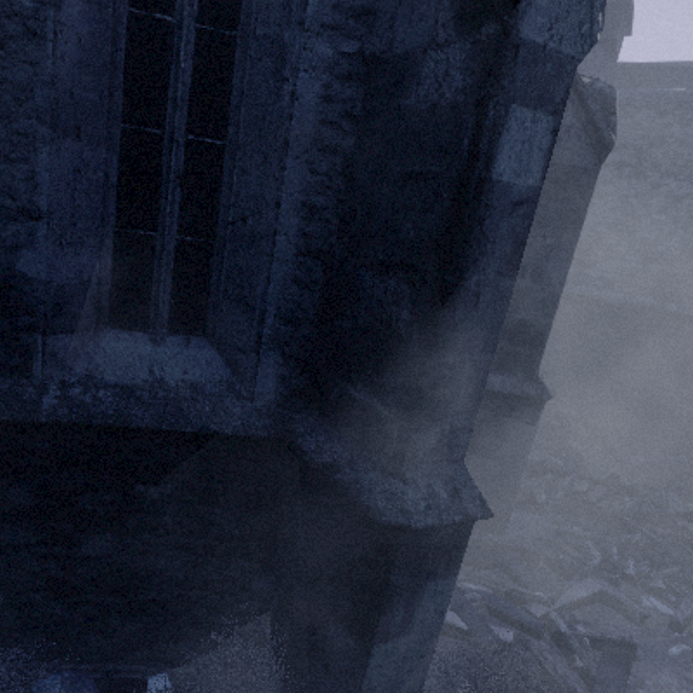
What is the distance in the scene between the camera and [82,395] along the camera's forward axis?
11.2 feet

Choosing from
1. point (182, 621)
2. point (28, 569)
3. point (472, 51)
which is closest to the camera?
point (472, 51)

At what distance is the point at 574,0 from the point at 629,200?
15384mm

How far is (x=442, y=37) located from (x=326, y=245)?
1.25m

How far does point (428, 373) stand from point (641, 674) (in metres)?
4.65

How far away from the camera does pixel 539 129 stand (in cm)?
293

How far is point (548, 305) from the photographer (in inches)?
244

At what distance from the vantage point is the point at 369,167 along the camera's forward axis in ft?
10.9

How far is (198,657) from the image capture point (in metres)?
3.84

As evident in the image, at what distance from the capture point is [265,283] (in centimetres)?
356

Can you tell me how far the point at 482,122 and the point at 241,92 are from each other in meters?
1.66

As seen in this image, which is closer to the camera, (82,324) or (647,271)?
(82,324)

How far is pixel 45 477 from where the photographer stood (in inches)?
129

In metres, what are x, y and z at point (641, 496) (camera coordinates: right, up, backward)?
(4.31, -2.26, -8.76)

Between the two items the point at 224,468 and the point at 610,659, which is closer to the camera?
the point at 224,468

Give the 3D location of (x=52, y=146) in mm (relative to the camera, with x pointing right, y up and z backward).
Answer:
(-1695, 1145, -3056)

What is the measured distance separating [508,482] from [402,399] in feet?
12.9

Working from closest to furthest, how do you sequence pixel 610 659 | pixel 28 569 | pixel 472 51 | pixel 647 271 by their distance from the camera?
pixel 472 51 → pixel 28 569 → pixel 610 659 → pixel 647 271

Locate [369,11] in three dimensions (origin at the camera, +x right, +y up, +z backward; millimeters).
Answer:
(106, 1886, -3291)

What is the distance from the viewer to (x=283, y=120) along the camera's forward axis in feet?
11.1

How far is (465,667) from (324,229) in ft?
13.1

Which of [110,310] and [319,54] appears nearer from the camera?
[319,54]

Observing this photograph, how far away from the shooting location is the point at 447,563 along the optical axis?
11.1 ft
